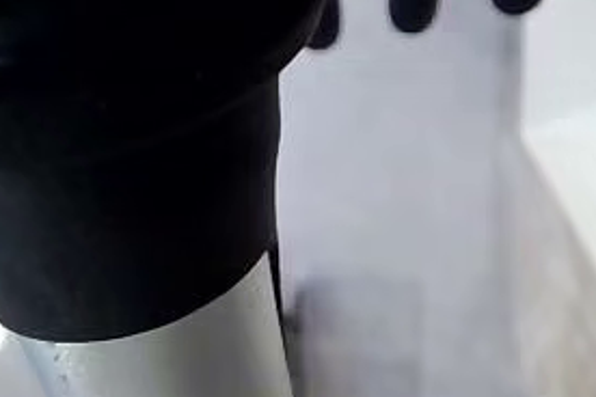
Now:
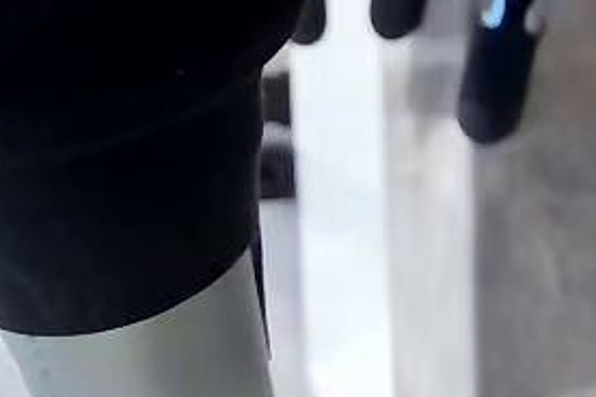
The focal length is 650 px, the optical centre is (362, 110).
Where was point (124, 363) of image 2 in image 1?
on the gripper
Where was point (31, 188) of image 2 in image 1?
on the gripper
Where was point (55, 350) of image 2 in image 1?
on the gripper
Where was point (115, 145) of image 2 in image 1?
on the gripper
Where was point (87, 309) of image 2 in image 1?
on the gripper
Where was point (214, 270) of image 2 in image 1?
on the gripper
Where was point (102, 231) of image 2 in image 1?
on the gripper
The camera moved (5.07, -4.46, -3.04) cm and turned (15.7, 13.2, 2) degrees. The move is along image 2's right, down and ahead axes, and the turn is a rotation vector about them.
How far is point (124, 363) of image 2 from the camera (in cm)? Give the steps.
Same point in image 1: it moves with the camera, so can't triangulate
Estimated depth ≈ 6.7 cm
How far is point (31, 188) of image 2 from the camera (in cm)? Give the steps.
Same point in image 1: it moves with the camera, so can't triangulate
Estimated depth ≈ 5.8 cm
